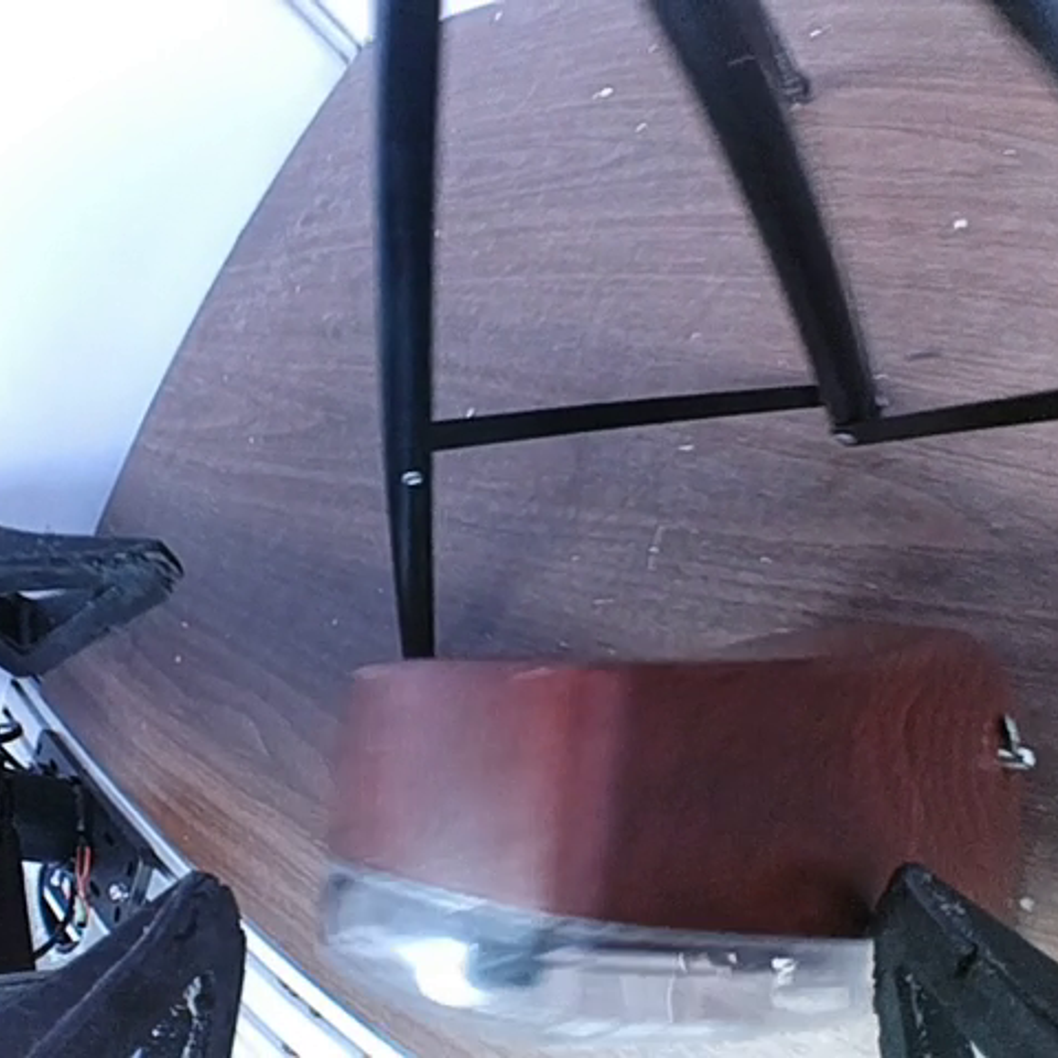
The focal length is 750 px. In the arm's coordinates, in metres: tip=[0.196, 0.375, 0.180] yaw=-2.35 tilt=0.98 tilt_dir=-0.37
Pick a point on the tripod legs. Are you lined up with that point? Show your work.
Tripod legs: pixel (404, 331)
Where the gripper would land if lowered vertically: (809, 871)
Error right in the image ≈ -0.034 m
Error up in the image ≈ 0.114 m
Image right, in the arm's axes = (cos(yaw), sin(yaw)) = (cos(-2.35), sin(-2.35)) = (-0.703, -0.711)
Image up, in the arm's axes = (-sin(yaw), cos(yaw)) = (0.711, -0.703)
Move = error right × image right + error up × image up = -0.034 × (-0.703, -0.711) + 0.114 × (0.711, -0.703) = (0.105, -0.056) m
Goal = tip + move = (0.196, 0.375) + (0.105, -0.056) = (0.301, 0.319) m
Length of the move = √(0.105² + (-0.056)²) = 0.119 m
Lined up (within 0.02 m)? 0.119 ≥ 0.02, so no
